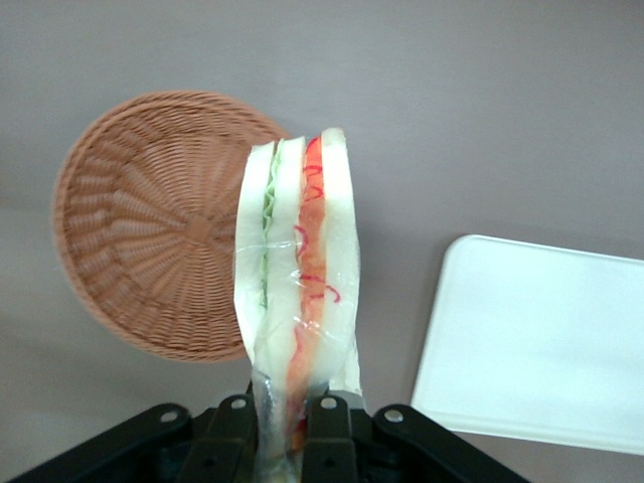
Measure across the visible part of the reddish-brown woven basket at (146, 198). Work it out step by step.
Actual size ≈ 27.8 cm
Edge pixels: (135, 344), (185, 92)
Size in pixels = √((185 − 135)² + (344 − 92)²) = 257 px
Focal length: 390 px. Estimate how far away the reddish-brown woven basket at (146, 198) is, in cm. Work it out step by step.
Distance = focal length × actual size / size in pixels = 390 × 27.8 / 257 = 42.2 cm
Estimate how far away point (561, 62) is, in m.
0.43
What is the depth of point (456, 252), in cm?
47.3
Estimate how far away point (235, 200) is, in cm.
44.4
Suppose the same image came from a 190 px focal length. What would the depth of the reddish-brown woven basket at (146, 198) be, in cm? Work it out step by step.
Distance = focal length × actual size / size in pixels = 190 × 27.8 / 257 = 20.6 cm
